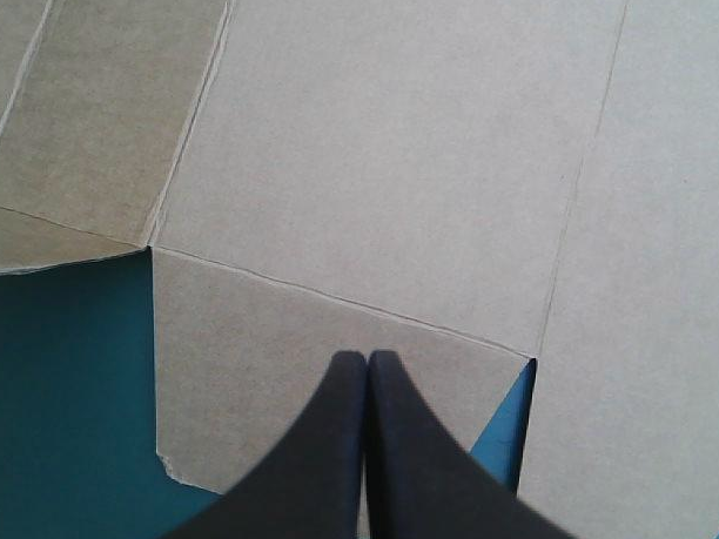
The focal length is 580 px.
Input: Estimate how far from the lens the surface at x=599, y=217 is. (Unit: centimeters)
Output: 26.4cm
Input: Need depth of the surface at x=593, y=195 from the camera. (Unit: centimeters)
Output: 26.5cm
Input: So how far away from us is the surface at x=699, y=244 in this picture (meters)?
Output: 0.262m
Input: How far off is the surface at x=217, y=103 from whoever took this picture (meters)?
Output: 0.273m
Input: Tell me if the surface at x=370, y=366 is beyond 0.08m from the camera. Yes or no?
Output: yes
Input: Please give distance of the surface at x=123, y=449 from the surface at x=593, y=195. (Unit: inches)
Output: 9.2in
